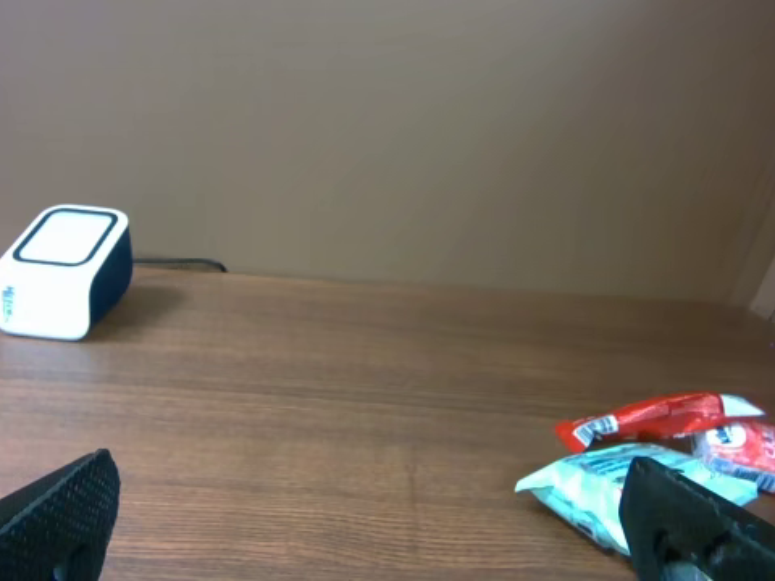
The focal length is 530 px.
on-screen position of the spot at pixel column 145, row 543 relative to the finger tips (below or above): Below
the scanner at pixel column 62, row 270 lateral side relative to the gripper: Left
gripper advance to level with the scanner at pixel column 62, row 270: 339mm
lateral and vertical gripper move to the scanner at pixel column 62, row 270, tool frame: 266mm to the left, 100mm down
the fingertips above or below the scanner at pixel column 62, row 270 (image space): Below
